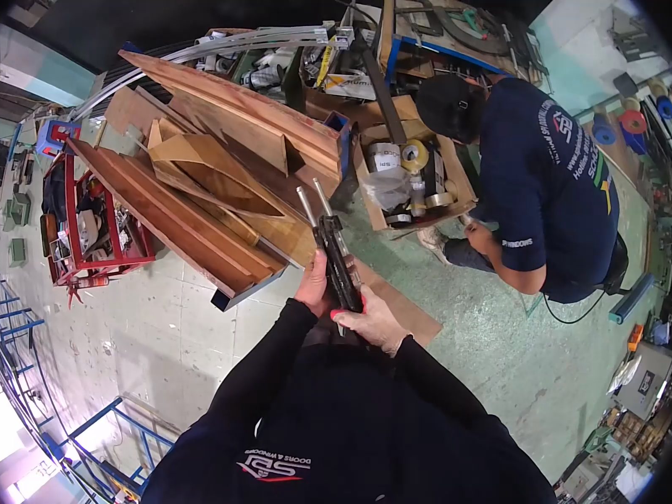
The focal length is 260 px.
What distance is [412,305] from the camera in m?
1.14

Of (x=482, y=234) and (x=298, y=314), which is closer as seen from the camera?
(x=298, y=314)

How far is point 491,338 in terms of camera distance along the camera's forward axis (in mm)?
1443

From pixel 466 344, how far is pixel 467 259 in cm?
74.6

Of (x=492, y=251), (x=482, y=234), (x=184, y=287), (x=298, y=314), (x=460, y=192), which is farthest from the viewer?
(x=184, y=287)

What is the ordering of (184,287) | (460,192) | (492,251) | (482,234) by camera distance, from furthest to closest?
(184,287) → (460,192) → (482,234) → (492,251)

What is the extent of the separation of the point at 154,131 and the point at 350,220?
1075 millimetres

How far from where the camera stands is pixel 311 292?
0.47m

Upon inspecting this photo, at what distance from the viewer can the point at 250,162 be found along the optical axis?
3.704 ft

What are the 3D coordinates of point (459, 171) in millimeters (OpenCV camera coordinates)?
(521, -338, 963)

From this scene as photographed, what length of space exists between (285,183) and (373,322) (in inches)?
34.14

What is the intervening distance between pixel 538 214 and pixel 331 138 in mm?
516

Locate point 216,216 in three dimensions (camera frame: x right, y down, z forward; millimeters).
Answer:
(-583, -172, 1161)

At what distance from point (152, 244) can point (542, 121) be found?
1.89 metres

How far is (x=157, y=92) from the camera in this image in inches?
47.83

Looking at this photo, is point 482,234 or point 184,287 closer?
point 482,234

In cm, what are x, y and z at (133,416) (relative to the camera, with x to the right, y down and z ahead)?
(-185.7, 154.9, 146.3)

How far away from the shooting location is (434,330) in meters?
1.25

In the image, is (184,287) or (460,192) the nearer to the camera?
(460,192)

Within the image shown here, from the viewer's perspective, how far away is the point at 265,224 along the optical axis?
111.9cm

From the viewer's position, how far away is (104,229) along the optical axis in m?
1.00

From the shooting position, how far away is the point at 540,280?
0.43m

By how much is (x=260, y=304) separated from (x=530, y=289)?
1304mm
